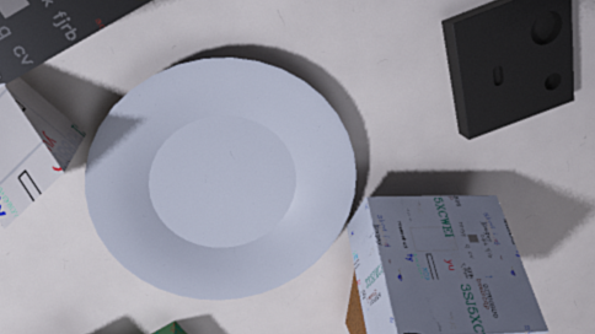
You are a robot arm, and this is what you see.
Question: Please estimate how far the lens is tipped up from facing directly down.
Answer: 27 degrees

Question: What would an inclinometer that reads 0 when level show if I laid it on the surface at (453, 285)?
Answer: 57 degrees

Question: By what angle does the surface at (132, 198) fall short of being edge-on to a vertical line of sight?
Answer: 68 degrees

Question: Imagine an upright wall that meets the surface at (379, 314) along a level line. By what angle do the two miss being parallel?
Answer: 0 degrees

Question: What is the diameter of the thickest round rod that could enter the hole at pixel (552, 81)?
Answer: 1.2 centimetres

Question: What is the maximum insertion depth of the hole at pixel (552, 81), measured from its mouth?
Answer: 0.7 centimetres

